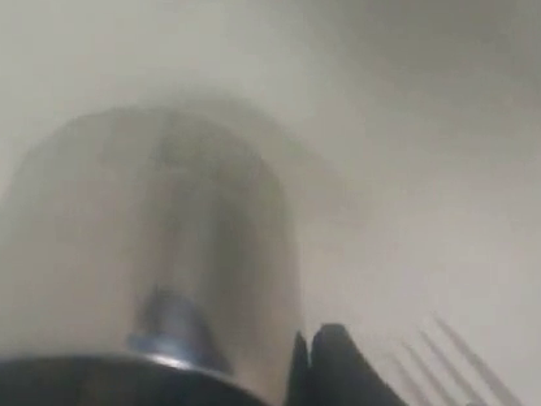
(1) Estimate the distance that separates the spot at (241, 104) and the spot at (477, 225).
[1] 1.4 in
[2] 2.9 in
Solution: [2]
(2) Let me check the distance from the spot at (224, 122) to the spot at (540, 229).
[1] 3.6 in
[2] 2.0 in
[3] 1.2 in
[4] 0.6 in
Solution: [1]
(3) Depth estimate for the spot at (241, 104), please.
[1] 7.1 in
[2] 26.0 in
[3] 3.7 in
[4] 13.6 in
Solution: [1]
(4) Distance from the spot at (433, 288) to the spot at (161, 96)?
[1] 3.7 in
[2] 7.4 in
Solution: [1]
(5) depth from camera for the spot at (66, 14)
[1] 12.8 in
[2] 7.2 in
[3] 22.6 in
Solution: [2]
